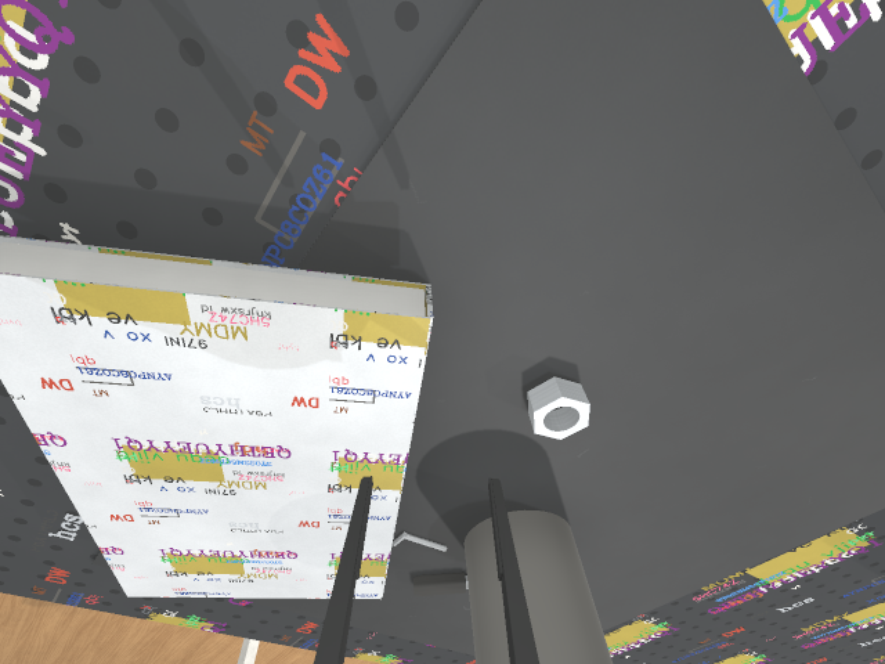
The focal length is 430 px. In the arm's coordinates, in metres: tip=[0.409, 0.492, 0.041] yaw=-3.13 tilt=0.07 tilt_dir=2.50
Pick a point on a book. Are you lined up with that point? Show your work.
Book: at (216, 411)
Spot straight below the gripper: (425, 340)
Offset right in the picture ≈ -0.083 m
Offset up in the picture ≈ -0.016 m
Picture right, in the arm's axes = (cos(yaw), sin(yaw)) = (cos(-3.13), sin(-3.13)) = (-1.000, -0.012)
Picture up, in the arm's axes = (-sin(yaw), cos(yaw)) = (0.012, -1.000)
Move = offset right × picture right + offset up × picture up = -0.083 × (-1.000, -0.012) + (-0.016) × (0.012, -1.000) = (0.083, 0.017) m
New position = tip + move = (0.409, 0.492) + (0.083, 0.017) = (0.492, 0.509) m
Length of the move = √(0.083² + 0.017²) = 0.085 m
Lined up (within 0.02 m)? 0.085 ≥ 0.02, so no
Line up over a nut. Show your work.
Nut: at (562, 417)
Spot straight below the gripper: (425, 340)
Offset right in the picture ≈ 0.067 m
Offset up in the picture ≈ -0.045 m
Picture right, in the arm's axes = (cos(yaw), sin(yaw)) = (cos(-3.13), sin(-3.13)) = (-1.000, -0.012)
Picture up, in the arm's axes = (-sin(yaw), cos(yaw)) = (0.012, -1.000)
Move = offset right × picture right + offset up × picture up = 0.067 × (-1.000, -0.012) + (-0.045) × (0.012, -1.000) = (-0.068, 0.044) m
New position = tip + move = (0.409, 0.492) + (-0.068, 0.044) = (0.341, 0.536) m
Length of the move = √((-0.068)² + 0.044²) = 0.081 m
Already lined up (within 0.02 m)? 0.081 ≥ 0.02, so no
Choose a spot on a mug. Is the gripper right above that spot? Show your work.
Mug: at (545, 592)
Spot straight below the gripper: (425, 340)
Offset right in the picture ≈ 0.063 m
Offset up in the picture ≈ -0.135 m
Picture right, in the arm's axes = (cos(yaw), sin(yaw)) = (cos(-3.13), sin(-3.13)) = (-1.000, -0.012)
Picture up, in the arm's axes = (-sin(yaw), cos(yaw)) = (0.012, -1.000)
Move = offset right × picture right + offset up × picture up = 0.063 × (-1.000, -0.012) + (-0.135) × (0.012, -1.000) = (-0.065, 0.134) m
New position = tip + move = (0.409, 0.492) + (-0.065, 0.134) = (0.344, 0.626) m
Length of the move = √((-0.065)² + 0.134²) = 0.149 m
Lined up (within 0.02 m)? 0.149 ≥ 0.02, so no
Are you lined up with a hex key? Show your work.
Hex key: at (419, 541)
Spot straight below the gripper: (425, 340)
Offset right in the picture ≈ -0.003 m
Offset up in the picture ≈ -0.162 m
Picture right, in the arm's axes = (cos(yaw), sin(yaw)) = (cos(-3.13), sin(-3.13)) = (-1.000, -0.012)
Picture up, in the arm's axes = (-sin(yaw), cos(yaw)) = (0.012, -1.000)
Move = offset right × picture right + offset up × picture up = -0.003 × (-1.000, -0.012) + (-0.162) × (0.012, -1.000) = (0.001, 0.162) m
New position = tip + move = (0.409, 0.492) + (0.001, 0.162) = (0.410, 0.654) m
Length of the move = √(0.001² + 0.162²) = 0.162 m
Lined up (within 0.02 m)? 0.162 ≥ 0.02, so no
